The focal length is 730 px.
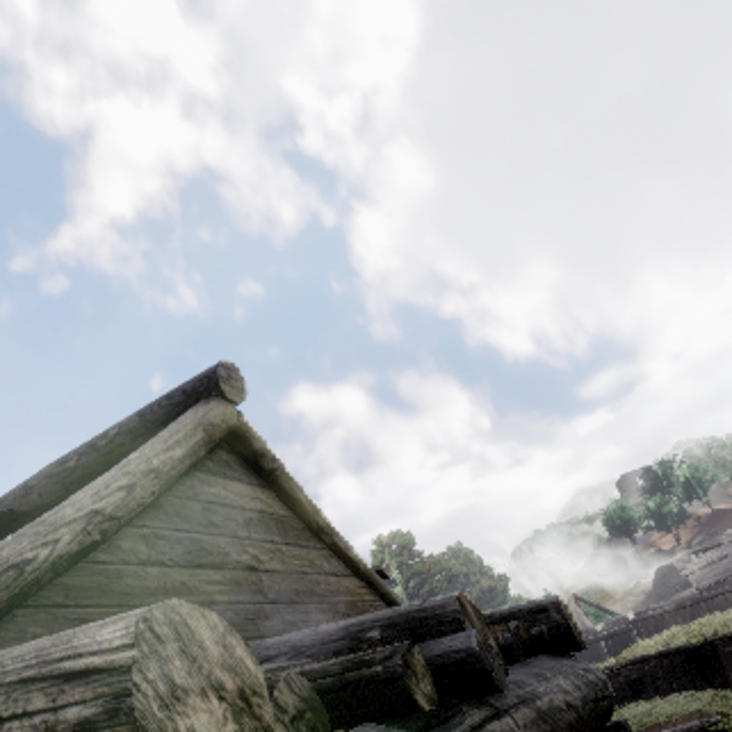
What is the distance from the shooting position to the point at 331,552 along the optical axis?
7945mm

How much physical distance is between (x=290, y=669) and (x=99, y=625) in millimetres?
1669

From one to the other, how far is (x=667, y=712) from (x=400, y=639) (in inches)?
776

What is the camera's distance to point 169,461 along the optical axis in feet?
18.3

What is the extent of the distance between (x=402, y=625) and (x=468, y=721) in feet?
2.66

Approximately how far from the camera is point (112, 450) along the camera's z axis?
724 cm

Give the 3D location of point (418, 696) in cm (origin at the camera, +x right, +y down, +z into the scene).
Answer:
(19, 116, 245)

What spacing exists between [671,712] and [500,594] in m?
51.0

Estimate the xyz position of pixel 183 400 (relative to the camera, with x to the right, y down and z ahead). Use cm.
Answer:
(-177, 34, 690)

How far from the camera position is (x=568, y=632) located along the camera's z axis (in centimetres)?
502

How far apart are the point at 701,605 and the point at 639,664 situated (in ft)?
70.1

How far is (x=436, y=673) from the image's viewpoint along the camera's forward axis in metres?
2.78

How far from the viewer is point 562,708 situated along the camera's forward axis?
137 inches

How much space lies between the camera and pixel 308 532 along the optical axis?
7659 millimetres

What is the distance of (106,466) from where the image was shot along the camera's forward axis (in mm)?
7339

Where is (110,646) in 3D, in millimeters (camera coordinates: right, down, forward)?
(-460, 502, 1203)

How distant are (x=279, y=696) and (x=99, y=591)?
3.42 meters

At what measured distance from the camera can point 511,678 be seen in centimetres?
353
